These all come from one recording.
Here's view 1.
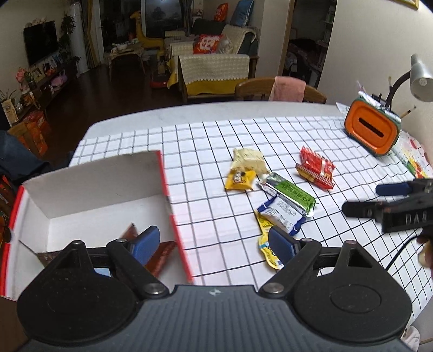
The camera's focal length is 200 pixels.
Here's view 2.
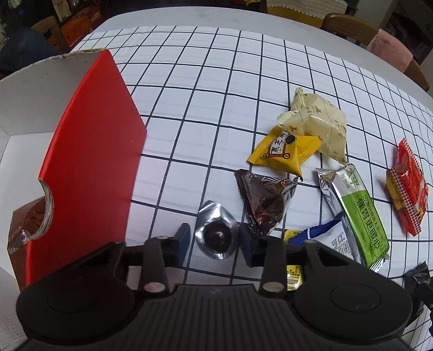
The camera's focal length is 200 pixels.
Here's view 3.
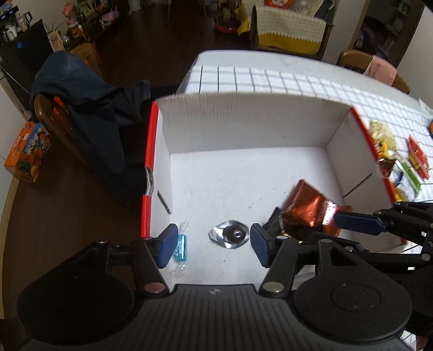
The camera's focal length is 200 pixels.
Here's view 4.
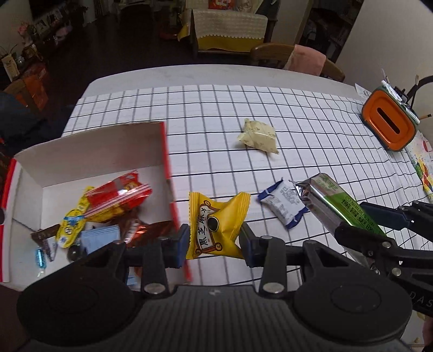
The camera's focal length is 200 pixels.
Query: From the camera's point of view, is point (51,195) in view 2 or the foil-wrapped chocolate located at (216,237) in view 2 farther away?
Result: The foil-wrapped chocolate located at (216,237) in view 2
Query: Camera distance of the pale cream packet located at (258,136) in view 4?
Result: 36.0 cm
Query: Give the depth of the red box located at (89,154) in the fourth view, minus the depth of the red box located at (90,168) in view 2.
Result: 17.3 cm
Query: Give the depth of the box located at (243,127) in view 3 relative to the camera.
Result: 27.6 cm
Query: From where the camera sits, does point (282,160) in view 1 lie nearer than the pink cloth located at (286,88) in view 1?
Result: Yes
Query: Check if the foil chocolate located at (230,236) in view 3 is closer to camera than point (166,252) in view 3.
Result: No
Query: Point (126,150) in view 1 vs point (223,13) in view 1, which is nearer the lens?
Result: Point (126,150) in view 1
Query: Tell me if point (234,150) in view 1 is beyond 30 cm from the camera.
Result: Yes
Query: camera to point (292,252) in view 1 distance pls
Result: 9.6 cm
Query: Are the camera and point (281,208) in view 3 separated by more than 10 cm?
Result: Yes
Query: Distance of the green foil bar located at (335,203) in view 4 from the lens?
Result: 15.4 cm
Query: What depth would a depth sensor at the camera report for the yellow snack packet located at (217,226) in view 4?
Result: 14.1 cm
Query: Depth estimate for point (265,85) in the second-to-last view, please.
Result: 40.4 cm
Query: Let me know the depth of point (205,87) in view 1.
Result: 191.3 cm
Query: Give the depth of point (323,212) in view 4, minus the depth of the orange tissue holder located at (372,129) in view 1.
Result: -32.4 cm
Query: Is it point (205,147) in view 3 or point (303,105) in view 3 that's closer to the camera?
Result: Point (303,105) in view 3
